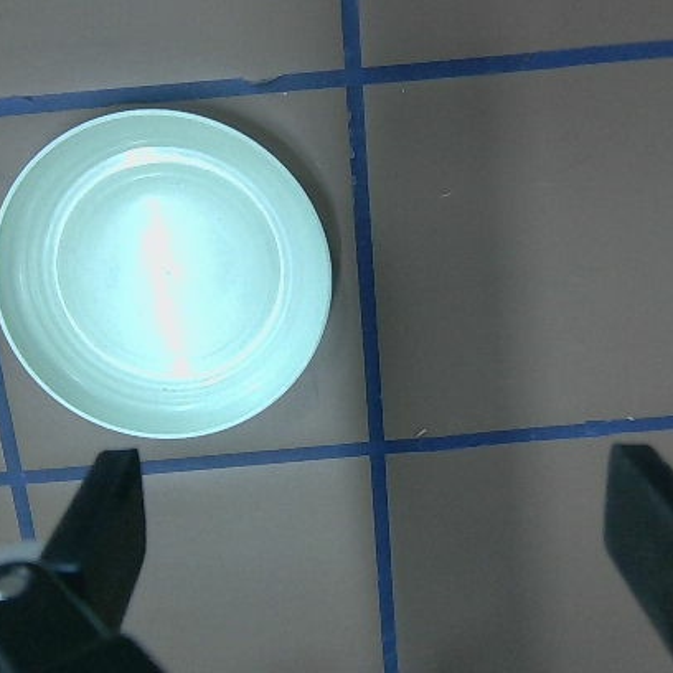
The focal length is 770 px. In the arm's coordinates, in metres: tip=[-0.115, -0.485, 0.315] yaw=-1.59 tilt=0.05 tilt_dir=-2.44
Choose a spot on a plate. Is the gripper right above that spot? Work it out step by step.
Plate: at (160, 259)
Where the gripper would land: (332, 213)
Gap right in the image ≈ -0.104 m
Gap up in the image ≈ -0.025 m
Image right, in the arm's axes = (cos(yaw), sin(yaw)) = (cos(-1.59), sin(-1.59)) = (-0.019, -1.000)
Image up, in the arm's axes = (-sin(yaw), cos(yaw)) = (1.000, -0.019)
Move = gap right × image right + gap up × image up = -0.104 × (-0.019, -1.000) + (-0.025) × (1.000, -0.019) = (-0.023, 0.104) m
New position = tip + move = (-0.115, -0.485) + (-0.023, 0.104) = (-0.138, -0.381) m
Distance to move = √((-0.023)² + 0.104²) = 0.107 m
Lined up (within 0.02 m)? 0.107 ≥ 0.02, so no
